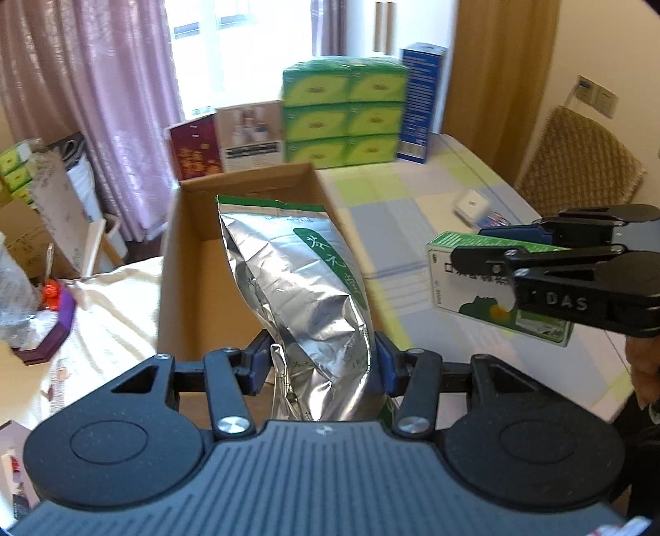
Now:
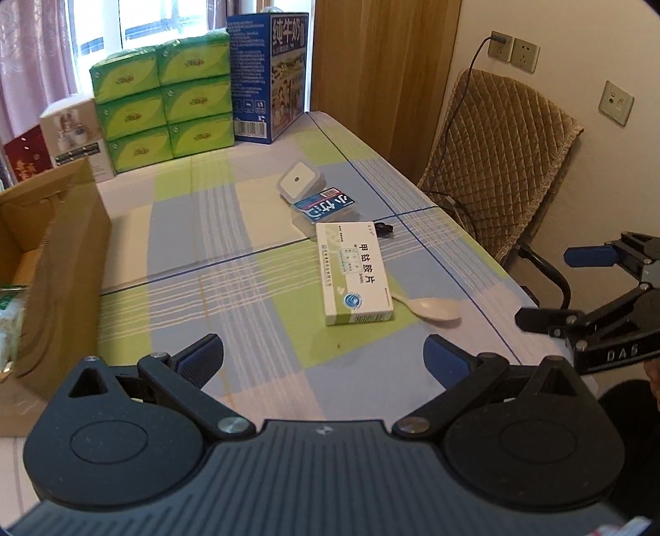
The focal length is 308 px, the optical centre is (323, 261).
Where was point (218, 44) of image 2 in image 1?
[399, 75]
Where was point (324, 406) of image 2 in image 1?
[521, 361]
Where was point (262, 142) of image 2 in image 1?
[417, 161]
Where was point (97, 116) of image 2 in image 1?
[282, 118]
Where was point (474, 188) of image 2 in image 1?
[558, 209]
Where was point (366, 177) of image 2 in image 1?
[504, 202]
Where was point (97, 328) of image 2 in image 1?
hidden
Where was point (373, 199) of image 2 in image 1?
[514, 222]
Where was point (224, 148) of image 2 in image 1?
[386, 162]
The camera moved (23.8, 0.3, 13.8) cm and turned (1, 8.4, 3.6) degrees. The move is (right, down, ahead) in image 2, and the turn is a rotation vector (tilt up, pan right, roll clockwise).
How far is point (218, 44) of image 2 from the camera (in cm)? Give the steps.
In image 1: (399, 75)
Lens distortion: too large to triangulate
Depth: about 41.9 cm
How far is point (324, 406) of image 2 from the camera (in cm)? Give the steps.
In image 1: (521, 361)
Lens distortion: too large to triangulate
Depth: about 25.7 cm
